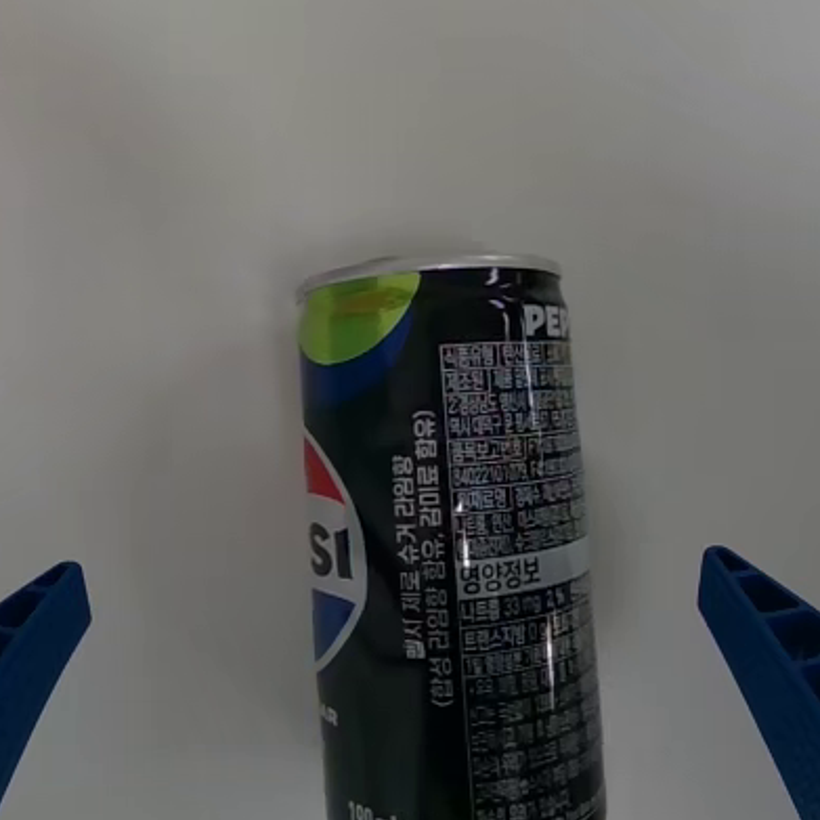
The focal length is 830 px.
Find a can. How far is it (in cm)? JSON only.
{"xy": [456, 657], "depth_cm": 13.3}
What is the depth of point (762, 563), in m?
0.19
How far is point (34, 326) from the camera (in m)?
0.18
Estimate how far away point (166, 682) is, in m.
0.18
